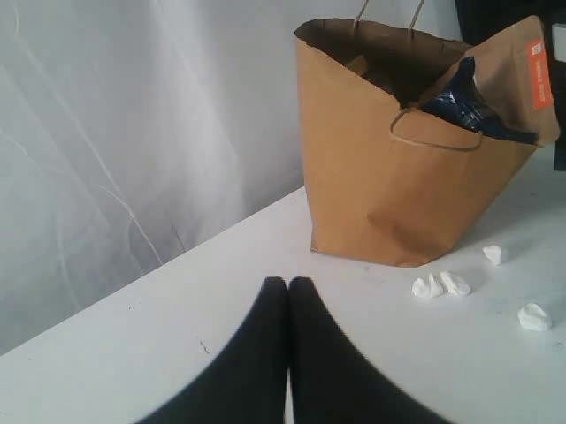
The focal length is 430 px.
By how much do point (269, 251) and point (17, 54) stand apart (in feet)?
1.543

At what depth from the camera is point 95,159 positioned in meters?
0.724

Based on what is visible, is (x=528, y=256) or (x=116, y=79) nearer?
(x=528, y=256)

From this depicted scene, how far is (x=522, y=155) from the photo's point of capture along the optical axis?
391 mm

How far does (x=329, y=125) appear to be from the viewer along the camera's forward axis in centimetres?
48.3

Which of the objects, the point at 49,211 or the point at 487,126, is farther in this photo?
the point at 49,211

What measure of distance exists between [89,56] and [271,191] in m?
0.400

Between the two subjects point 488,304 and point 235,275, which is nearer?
point 488,304

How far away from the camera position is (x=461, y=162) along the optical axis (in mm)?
403

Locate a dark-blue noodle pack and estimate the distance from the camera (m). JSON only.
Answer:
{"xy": [463, 101], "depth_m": 0.392}

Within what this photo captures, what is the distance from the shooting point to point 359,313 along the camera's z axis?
18.35 inches

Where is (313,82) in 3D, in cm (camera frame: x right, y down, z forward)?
(3.5, -12.3, 48.7)

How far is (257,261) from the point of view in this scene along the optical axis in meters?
0.648

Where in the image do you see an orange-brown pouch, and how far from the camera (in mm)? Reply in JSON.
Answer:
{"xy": [523, 79], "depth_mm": 400}

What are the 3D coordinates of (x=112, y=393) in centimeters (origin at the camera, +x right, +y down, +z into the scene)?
(-18.9, 22.4, 48.9)

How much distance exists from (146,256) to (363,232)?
18.01 inches

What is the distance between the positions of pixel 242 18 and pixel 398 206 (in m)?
0.488

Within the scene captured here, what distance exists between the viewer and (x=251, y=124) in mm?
829

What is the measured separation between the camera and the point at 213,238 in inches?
30.97
